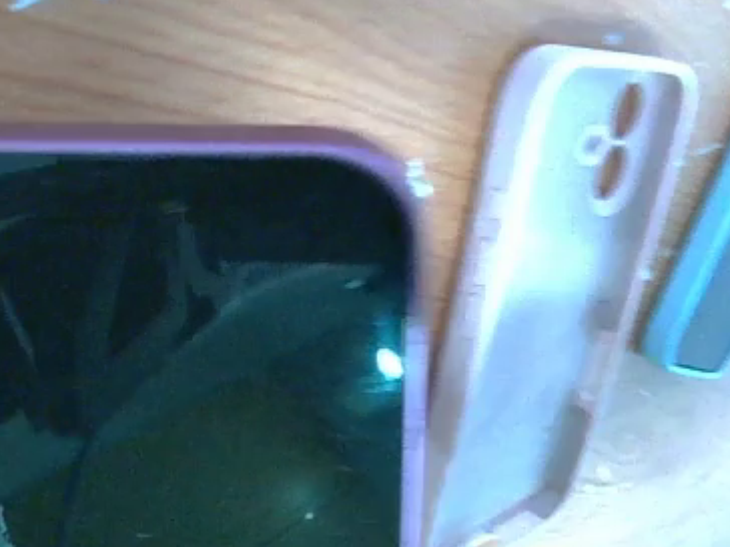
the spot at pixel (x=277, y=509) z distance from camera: 10.8 cm.
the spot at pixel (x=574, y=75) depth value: 18.8 cm.
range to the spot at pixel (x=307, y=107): 14.0 cm.
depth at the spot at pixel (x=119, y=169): 8.4 cm.
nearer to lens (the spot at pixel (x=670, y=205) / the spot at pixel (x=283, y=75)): The spot at pixel (x=283, y=75).
